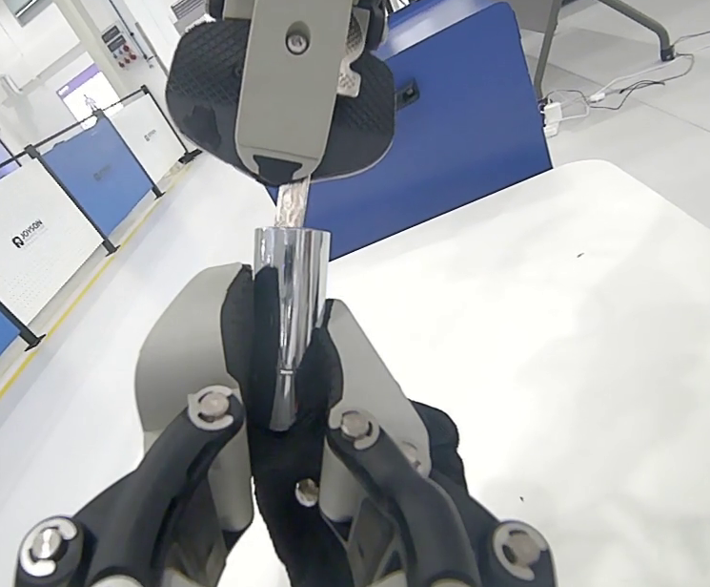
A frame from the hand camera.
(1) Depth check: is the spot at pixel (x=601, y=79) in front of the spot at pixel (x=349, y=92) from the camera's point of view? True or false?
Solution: False
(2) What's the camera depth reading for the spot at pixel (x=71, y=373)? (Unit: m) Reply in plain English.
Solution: I'd estimate 2.36 m.
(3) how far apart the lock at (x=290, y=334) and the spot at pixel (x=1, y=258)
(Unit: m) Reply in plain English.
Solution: About 3.95 m apart.
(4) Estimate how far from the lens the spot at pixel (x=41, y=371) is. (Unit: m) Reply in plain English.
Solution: Looks like 2.59 m.
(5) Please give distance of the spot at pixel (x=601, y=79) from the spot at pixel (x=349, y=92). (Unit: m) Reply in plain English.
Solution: They're about 2.71 m apart.
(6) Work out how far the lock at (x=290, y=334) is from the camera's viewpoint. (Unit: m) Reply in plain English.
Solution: The lock at (x=290, y=334) sits about 0.11 m away.
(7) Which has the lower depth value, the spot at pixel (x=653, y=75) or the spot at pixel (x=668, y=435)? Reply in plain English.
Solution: The spot at pixel (x=668, y=435) is nearer the lens.
